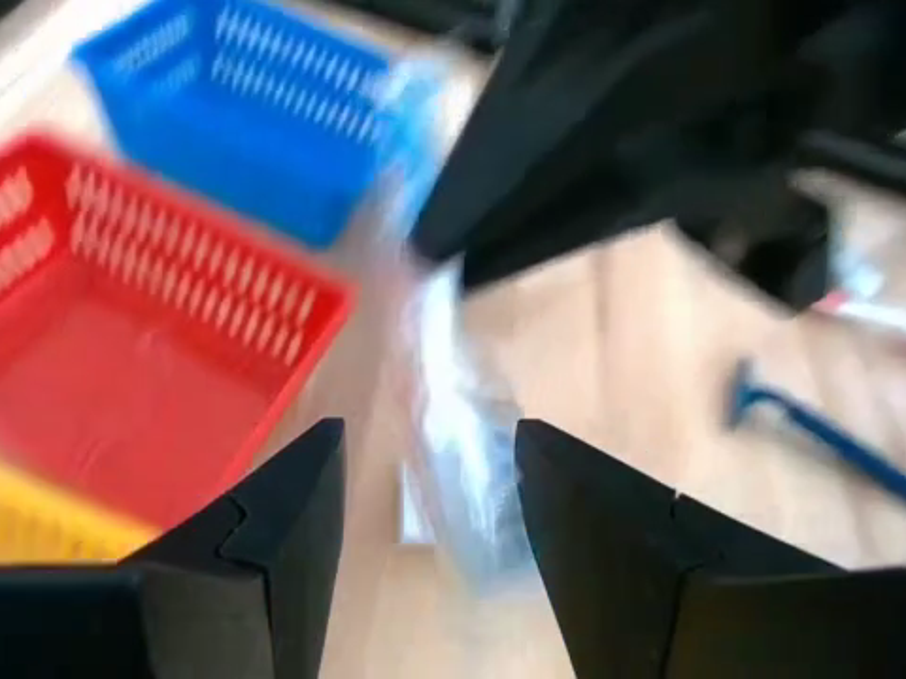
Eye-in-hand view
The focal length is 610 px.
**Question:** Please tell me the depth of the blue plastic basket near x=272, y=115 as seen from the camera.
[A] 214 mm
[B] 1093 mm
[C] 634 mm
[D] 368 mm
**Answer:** [D]

